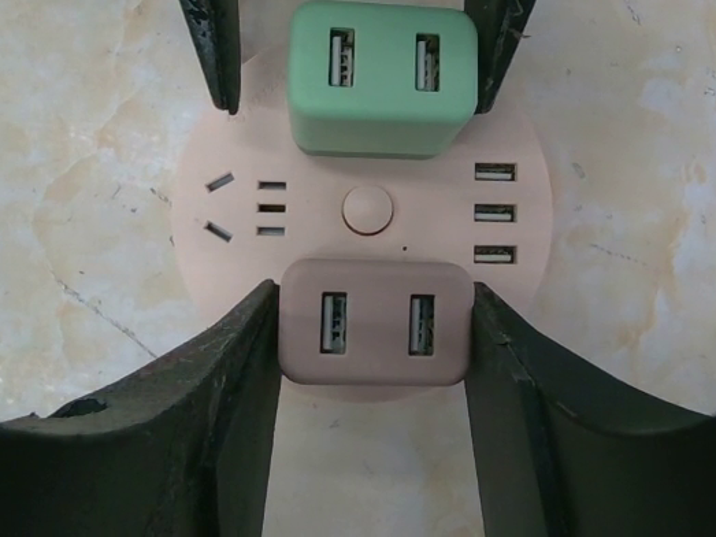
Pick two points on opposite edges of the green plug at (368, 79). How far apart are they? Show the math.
True size ≈ 3.9 cm
Opposite edges: (287, 76), (475, 85)
Apparent size = √((475 − 287)² + (85 − 76)²) = 188 px
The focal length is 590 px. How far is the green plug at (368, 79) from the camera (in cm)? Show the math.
Depth = focal length × true size / apparent size = 590 × 3.9 / 188 = 12.2 cm
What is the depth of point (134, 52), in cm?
19.2
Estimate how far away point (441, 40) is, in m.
0.12
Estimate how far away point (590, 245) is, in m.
0.20
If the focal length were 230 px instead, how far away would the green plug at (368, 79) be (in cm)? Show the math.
Depth = focal length × true size / apparent size = 230 × 3.9 / 188 = 4.8 cm
